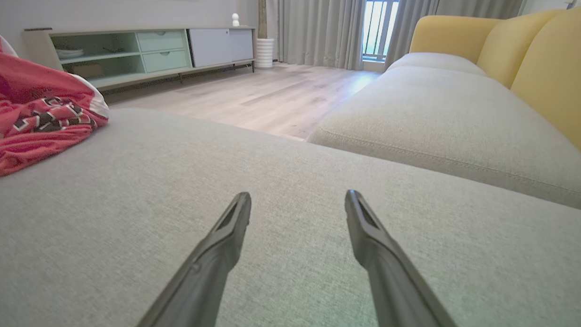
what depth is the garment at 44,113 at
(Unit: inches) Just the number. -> 11.5
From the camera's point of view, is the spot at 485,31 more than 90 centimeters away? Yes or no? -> yes
